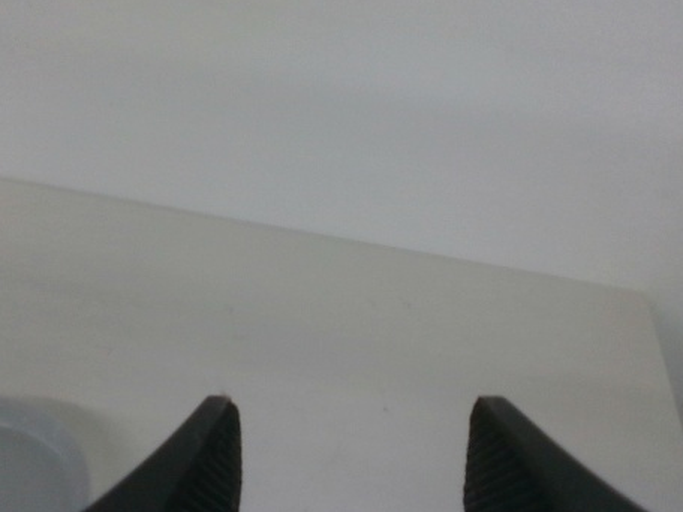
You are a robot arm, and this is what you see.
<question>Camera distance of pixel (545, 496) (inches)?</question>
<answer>3.4 inches from the camera.</answer>
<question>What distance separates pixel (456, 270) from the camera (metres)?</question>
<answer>Pixel (456, 270) sits about 0.673 metres away.</answer>
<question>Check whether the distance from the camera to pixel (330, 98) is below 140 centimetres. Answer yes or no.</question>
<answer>yes</answer>
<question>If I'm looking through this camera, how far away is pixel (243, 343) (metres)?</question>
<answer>I'd estimate 0.557 metres.</answer>
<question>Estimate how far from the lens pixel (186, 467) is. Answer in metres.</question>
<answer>Roughly 0.087 metres from the viewpoint.</answer>
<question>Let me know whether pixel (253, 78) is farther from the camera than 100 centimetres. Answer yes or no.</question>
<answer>no</answer>
